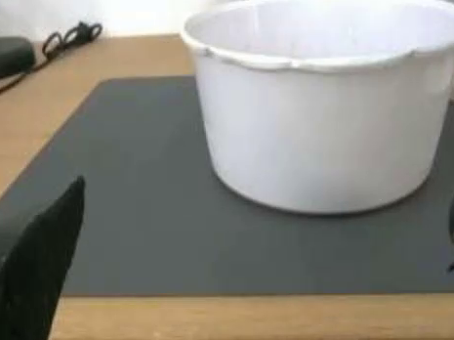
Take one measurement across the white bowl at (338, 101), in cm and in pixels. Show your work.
Actual size ≈ 17.5 cm
Opposite edges: (200, 101), (447, 101)
Apparent size = 447 - 200 = 247 px
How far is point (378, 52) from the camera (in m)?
0.44
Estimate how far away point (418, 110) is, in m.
0.32
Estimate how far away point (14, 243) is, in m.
0.09
